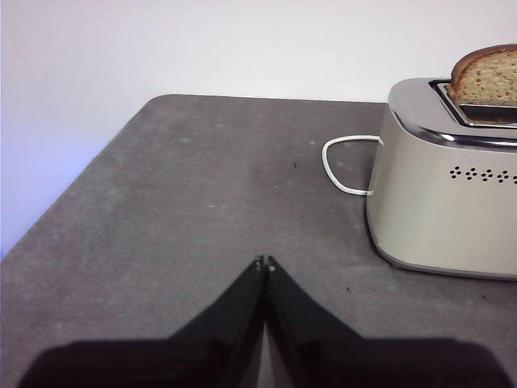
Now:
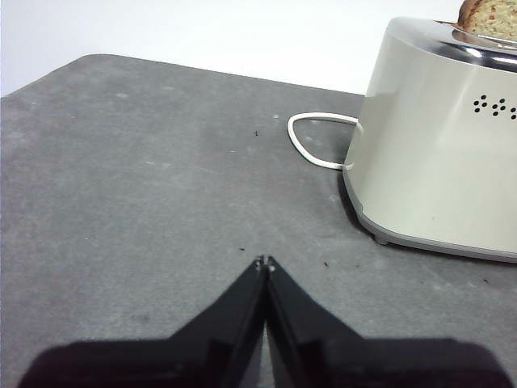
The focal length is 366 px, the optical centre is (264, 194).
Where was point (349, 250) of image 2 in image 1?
[368, 276]
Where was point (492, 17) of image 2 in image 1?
[478, 80]
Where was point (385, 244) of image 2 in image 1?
[399, 268]
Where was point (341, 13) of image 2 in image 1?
[369, 33]
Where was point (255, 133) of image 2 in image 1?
[294, 165]
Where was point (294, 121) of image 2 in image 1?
[328, 147]
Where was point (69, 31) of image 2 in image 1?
[136, 80]
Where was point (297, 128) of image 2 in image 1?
[331, 154]
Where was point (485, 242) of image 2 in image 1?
[481, 267]
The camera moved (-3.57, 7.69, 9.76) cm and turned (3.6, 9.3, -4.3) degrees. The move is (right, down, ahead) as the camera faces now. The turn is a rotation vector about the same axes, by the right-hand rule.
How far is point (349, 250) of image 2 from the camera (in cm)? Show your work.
Match in image 1: (368, 276)
Lens distortion: small
Corrected for the turn = (368, 276) rotated by (-3.6, -9.3, 4.3) degrees = (300, 303)
Shift in y = 303 - 250 = 53 px
Pixels from centre = 303 - 194 = 109 px
Depth = (focal length * move down - pixels from centre * move ahead) / shift = (366 * 7.69 - 109 * 9.76) / 53 = (2814.54 - 1063.84) / 53 = 1750.7 / 53 = 33.0 cm
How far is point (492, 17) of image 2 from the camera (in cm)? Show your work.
Match in image 1: (478, 80)
Lens distortion: small
Corrected for the turn = (478, 80) rotated by (-3.6, -9.3, 4.3) degrees = (408, 125)
Shift in y = 125 - 17 = 108 px
Pixels from centre = 125 - 194 = -69 px
Depth = (focal length * move down - pixels from centre * move ahead) / shift = (366 * 7.69 - (-69) * 9.76) / 108 = (2814.54 - (-673.44)) / 108 = 3487.98 / 108 = 32.3 cm
